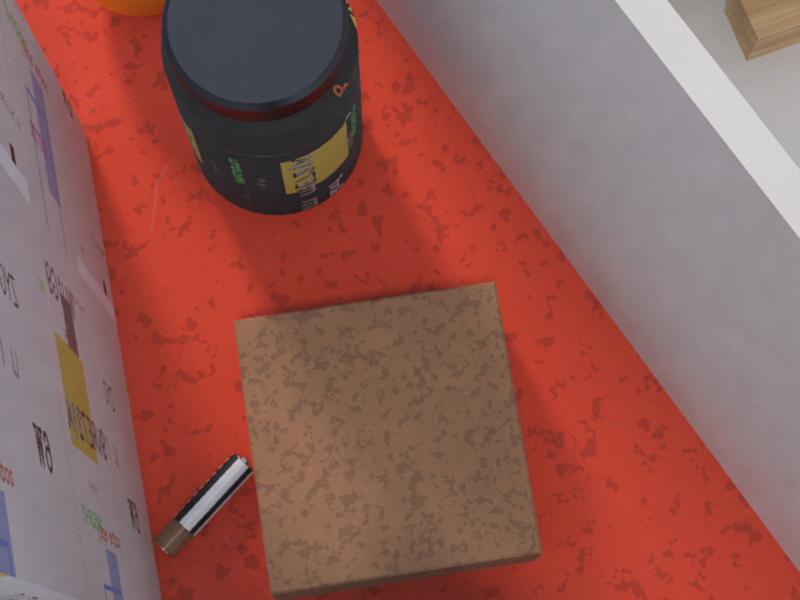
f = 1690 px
What's the distance from my viewpoint to the jar located at (267, 96)? Round it. Use a full sentence. The jar located at (267, 96) sits 55 cm from the camera.
What's the distance from my viewpoint to the battery located at (203, 505)? Round it. Use a full sentence. The battery located at (203, 505) sits 63 cm from the camera.
What's the distance from my viewpoint to the box located at (386, 441)? Round it. Use a full sentence. The box located at (386, 441) sits 61 cm from the camera.
What's the distance from my viewpoint to the spot at (117, 431)? Round it. Use a full sentence. The spot at (117, 431) sits 60 cm from the camera.
